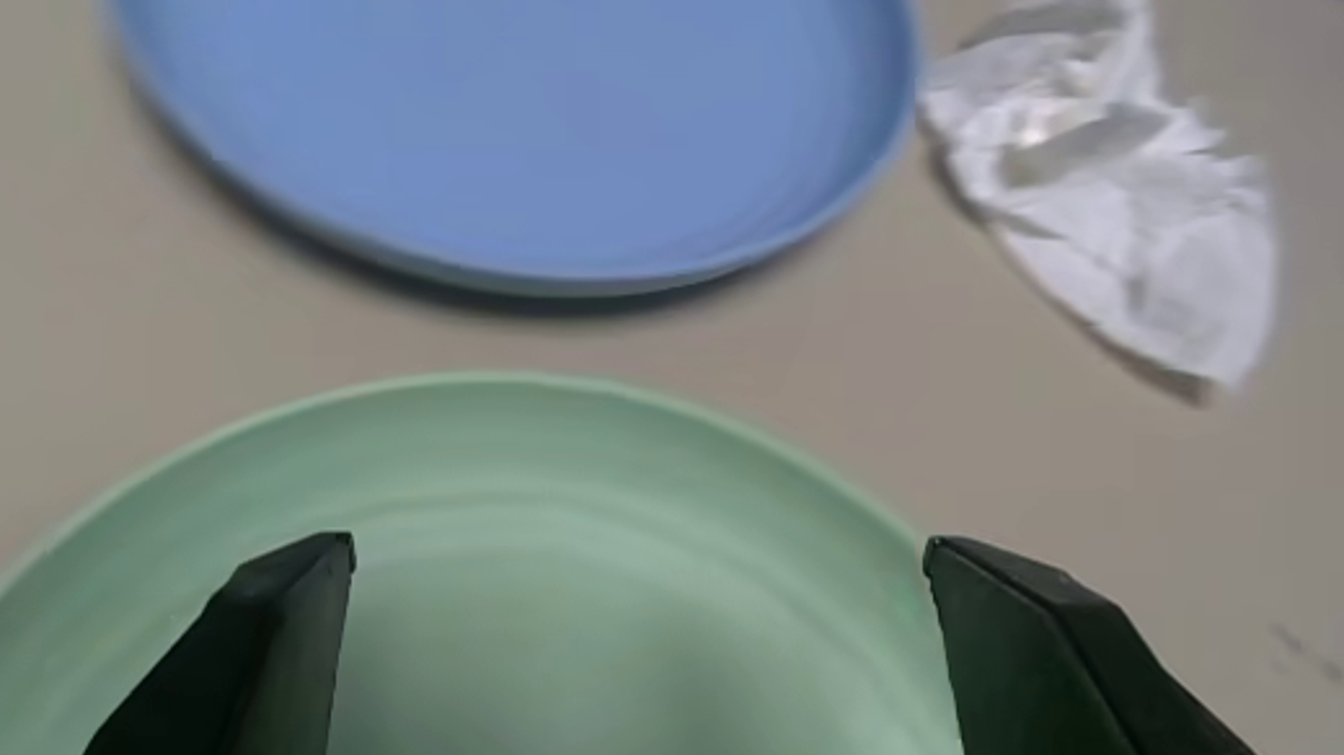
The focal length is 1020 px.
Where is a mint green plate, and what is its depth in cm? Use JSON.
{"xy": [642, 727], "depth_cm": 18.3}
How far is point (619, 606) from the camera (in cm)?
19.3
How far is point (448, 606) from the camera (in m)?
0.188
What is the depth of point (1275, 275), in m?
0.266
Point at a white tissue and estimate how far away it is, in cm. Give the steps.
Pixel: (1102, 184)
Edge pixels: (1000, 14), (1242, 374)
Span in pixels = sqrt((1242 - 1000)**2 + (374 - 14)**2) = 434 px
Actual span ~ 11.6 cm
Depth = focal length * actual span / span in pixels = 1020 * 11.6 / 434 = 27.3 cm
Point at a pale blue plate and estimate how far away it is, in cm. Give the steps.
Pixel: (505, 60)
Edge pixels: (130, 62), (916, 62)
Span in pixels = 916 - 130 = 786 px
Actual span ~ 18.3 cm
Depth = focal length * actual span / span in pixels = 1020 * 18.3 / 786 = 23.7 cm
